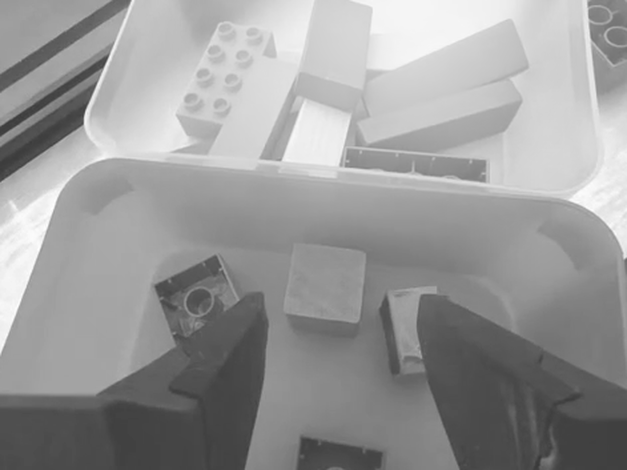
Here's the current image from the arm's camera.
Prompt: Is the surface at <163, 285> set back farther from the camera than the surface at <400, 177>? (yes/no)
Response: yes

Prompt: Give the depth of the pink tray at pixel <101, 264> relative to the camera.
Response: about 17.4 cm

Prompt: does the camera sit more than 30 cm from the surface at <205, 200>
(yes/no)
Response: no

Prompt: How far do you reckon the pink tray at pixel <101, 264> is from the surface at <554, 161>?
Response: about 18.7 cm

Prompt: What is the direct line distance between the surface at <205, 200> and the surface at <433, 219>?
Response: about 8.8 cm

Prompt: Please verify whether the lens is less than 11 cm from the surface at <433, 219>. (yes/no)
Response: no

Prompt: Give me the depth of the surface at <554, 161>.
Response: about 17.5 cm

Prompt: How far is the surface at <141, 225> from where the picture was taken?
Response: about 18.9 cm

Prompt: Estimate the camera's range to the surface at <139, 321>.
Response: about 19.9 cm

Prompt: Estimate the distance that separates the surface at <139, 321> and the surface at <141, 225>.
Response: about 4.6 cm

